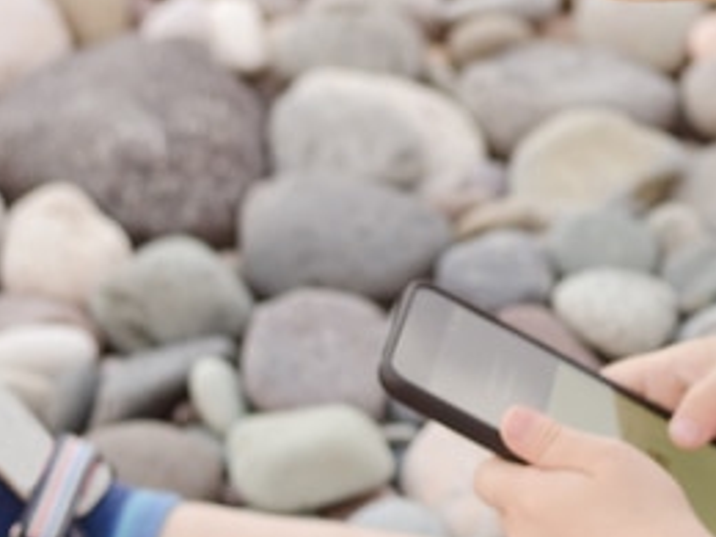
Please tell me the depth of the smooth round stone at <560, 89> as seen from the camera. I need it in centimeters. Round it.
Its depth is about 156 cm.

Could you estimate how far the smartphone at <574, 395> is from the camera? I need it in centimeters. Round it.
The camera is 107 cm from the smartphone at <574, 395>.

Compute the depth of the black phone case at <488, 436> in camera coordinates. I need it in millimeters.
The black phone case at <488, 436> sits about 1020 mm away.

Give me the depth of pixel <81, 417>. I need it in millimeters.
Pixel <81, 417> sits about 1308 mm away.

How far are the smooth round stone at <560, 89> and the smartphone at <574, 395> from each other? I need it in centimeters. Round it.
It comes to 50 cm.

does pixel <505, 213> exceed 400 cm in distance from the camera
No

